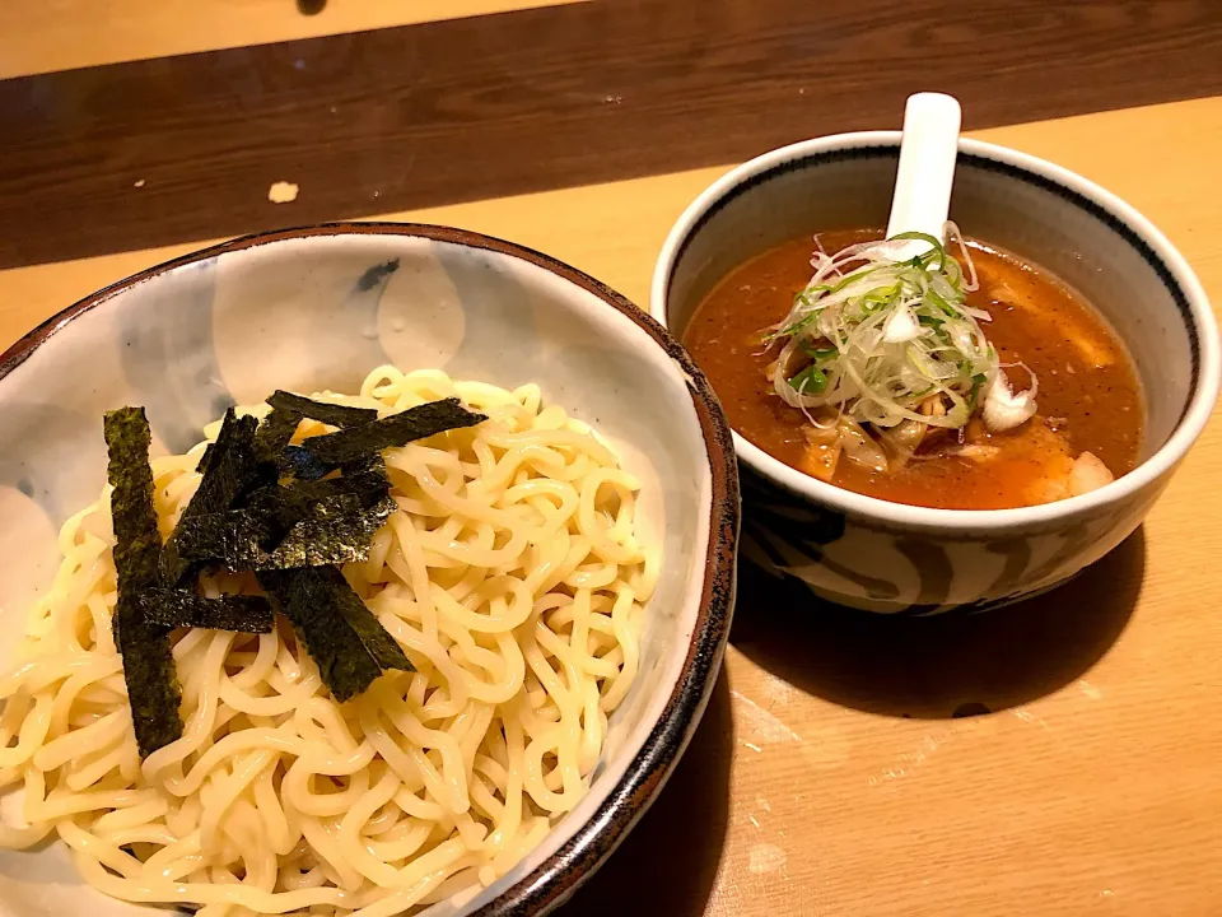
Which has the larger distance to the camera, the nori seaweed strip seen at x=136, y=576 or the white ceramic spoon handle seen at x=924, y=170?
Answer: the white ceramic spoon handle
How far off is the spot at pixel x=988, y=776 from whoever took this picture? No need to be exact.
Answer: 34 cm
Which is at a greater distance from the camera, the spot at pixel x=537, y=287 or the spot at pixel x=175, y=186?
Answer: the spot at pixel x=175, y=186
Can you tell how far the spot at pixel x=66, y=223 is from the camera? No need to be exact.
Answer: 50 cm
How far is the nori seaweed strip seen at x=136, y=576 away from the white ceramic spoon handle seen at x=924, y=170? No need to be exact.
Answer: 24 cm
